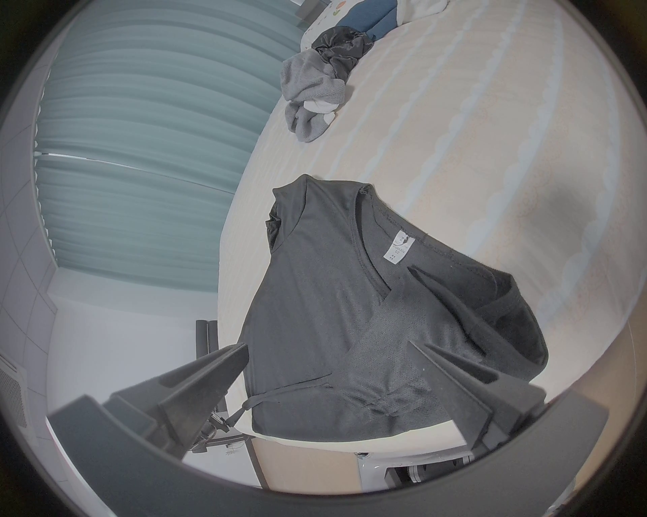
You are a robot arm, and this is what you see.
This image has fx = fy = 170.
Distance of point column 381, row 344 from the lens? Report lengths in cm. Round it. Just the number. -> 15
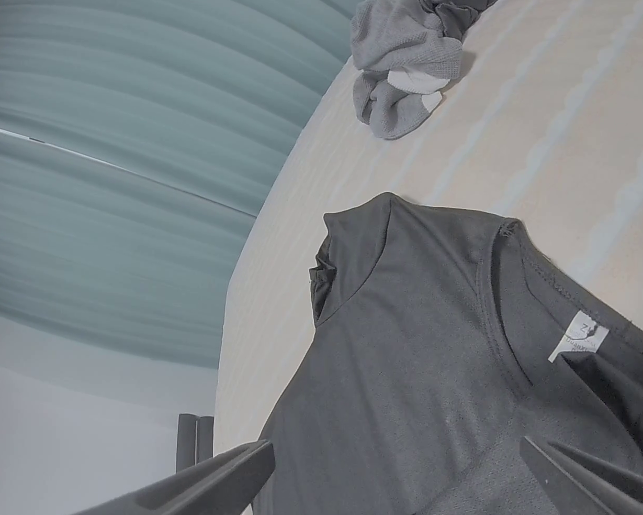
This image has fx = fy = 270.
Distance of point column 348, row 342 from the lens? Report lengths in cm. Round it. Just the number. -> 28
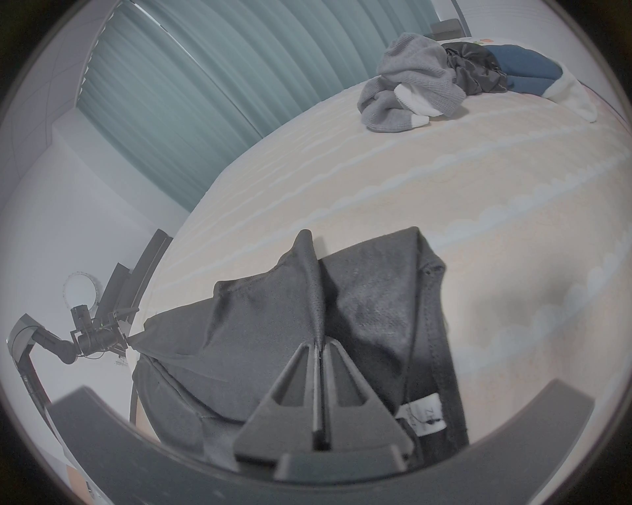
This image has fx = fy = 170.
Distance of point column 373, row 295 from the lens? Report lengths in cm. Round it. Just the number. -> 10
